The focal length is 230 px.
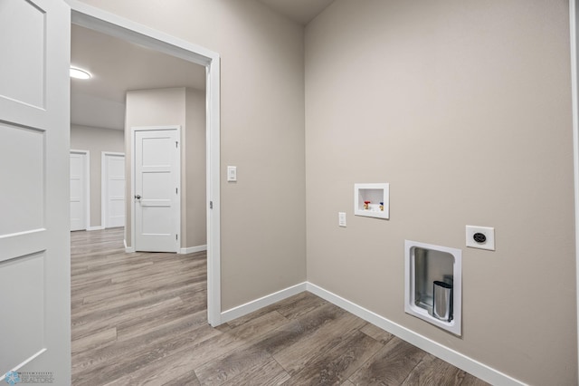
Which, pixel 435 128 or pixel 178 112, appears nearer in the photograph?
pixel 435 128

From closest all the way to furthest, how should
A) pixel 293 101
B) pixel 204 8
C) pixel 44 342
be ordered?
pixel 44 342 → pixel 204 8 → pixel 293 101

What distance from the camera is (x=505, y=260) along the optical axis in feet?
3.79

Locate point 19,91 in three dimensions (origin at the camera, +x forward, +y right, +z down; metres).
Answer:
(0.99, -1.17, -0.44)

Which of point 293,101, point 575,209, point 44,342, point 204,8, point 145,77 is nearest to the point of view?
point 575,209

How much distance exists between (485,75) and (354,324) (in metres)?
1.79

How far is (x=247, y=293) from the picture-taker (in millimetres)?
1920

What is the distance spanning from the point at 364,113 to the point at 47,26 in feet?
6.13

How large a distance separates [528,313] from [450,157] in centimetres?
84

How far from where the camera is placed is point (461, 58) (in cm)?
128

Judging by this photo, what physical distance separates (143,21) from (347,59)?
1.47 meters

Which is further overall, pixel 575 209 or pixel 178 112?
pixel 178 112

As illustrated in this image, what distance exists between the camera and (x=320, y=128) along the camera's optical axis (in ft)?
7.00

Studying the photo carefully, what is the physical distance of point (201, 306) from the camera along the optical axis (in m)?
2.04

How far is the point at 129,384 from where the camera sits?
1.21m

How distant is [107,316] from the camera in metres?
1.87

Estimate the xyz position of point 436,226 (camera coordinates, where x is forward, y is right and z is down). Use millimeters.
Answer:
(1398, 899, 208)

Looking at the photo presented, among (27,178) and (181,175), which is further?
(181,175)

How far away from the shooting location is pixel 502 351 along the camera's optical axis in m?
1.18

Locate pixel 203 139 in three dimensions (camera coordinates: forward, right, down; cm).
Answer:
(398, -150, -94)

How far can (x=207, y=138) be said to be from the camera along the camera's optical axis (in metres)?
1.74

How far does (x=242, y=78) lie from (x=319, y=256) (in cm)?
173

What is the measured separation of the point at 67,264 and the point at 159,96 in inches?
136
